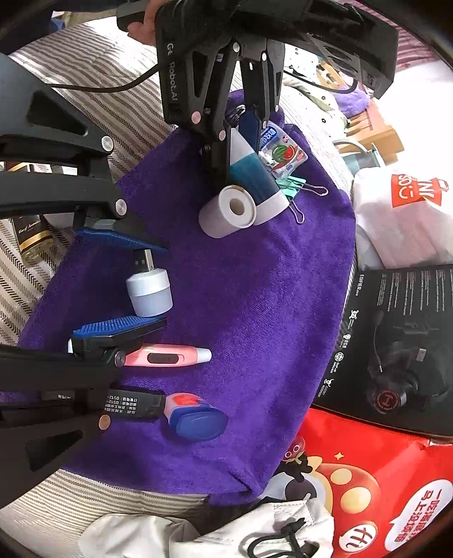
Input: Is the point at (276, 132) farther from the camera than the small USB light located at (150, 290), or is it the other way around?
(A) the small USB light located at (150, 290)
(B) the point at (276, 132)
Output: (B)
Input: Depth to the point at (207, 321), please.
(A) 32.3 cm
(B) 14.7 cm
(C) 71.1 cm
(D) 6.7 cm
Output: (B)
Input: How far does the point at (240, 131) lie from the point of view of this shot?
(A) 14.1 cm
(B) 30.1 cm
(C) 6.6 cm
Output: (A)
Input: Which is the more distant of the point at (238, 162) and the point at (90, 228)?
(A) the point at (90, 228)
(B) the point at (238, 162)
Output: (B)
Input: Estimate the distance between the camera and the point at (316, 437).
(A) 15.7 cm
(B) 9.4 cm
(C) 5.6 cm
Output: (A)
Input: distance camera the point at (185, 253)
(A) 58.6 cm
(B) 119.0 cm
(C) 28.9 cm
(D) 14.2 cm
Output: (D)
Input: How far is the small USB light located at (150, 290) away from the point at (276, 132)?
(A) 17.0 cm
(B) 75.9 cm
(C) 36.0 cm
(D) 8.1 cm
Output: (A)
